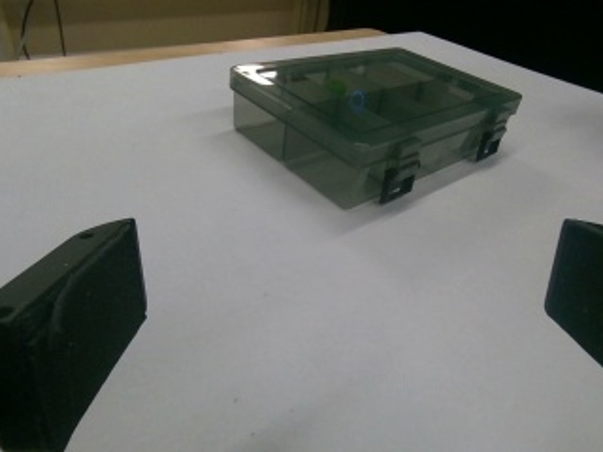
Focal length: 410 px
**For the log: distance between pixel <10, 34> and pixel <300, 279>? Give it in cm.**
Looks like 153.6 cm.

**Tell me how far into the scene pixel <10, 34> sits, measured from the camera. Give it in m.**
It's roughly 1.269 m from the lens.

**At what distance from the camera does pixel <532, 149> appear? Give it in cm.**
About 36.6 cm from the camera.

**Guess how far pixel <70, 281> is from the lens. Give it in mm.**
Somewhere near 65 mm.

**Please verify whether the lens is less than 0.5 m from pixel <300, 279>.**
yes

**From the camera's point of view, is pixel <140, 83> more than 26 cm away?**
yes

